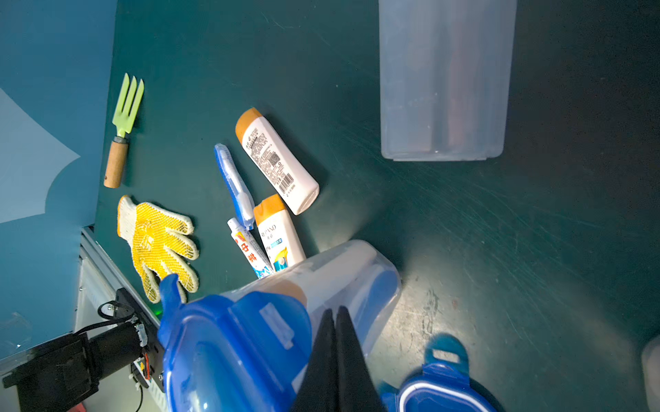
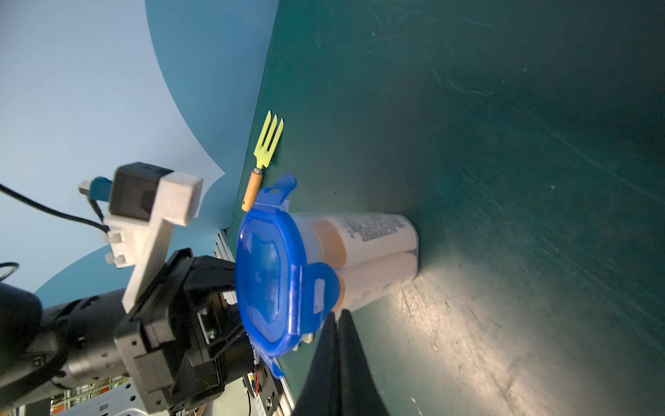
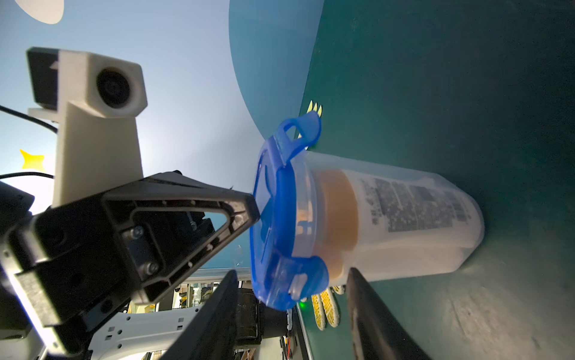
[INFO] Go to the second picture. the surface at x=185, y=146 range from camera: 51.0 centimetres
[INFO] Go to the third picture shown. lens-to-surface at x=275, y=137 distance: 11.3 centimetres
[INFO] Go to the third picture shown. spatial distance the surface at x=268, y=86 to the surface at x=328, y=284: 49.7 centimetres
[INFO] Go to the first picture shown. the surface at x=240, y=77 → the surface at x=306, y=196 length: 17.8 centimetres
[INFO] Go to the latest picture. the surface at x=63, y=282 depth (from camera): 9.0 centimetres
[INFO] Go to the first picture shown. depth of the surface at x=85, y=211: 53.3 centimetres
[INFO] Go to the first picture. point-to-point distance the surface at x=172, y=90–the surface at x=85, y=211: 40.9 centimetres
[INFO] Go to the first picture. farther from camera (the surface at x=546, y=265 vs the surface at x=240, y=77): the surface at x=240, y=77
